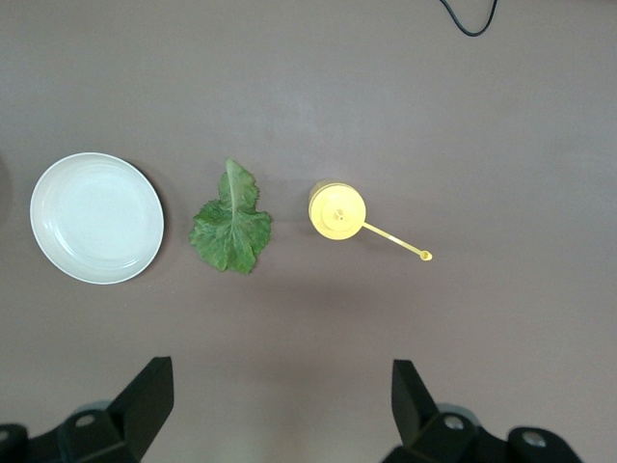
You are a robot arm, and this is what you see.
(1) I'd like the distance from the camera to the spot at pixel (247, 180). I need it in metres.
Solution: I'd say 0.554 m.
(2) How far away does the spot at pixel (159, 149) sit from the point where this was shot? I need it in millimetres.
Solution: Looks like 560 mm.
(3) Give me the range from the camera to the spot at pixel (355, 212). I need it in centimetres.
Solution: 41.0 cm from the camera.
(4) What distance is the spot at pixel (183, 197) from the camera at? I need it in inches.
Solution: It's about 22.5 in away.
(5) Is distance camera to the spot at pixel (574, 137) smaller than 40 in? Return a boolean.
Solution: True
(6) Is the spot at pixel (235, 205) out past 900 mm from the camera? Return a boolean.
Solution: False
